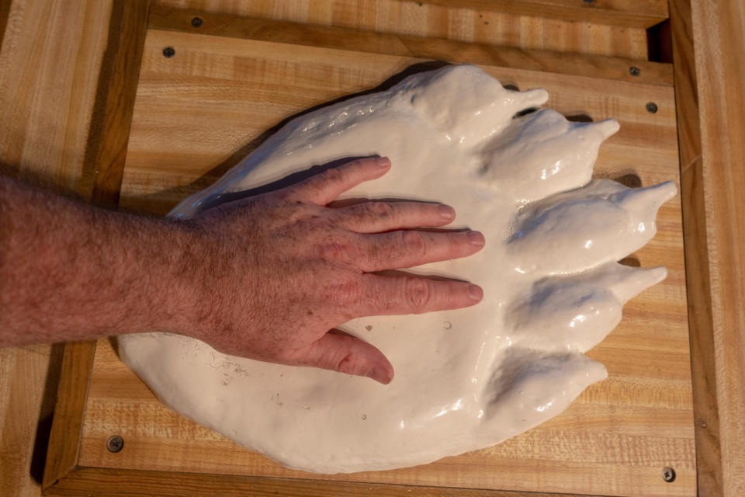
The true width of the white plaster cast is 24.0 cm.
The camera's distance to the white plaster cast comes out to 44.4 cm.
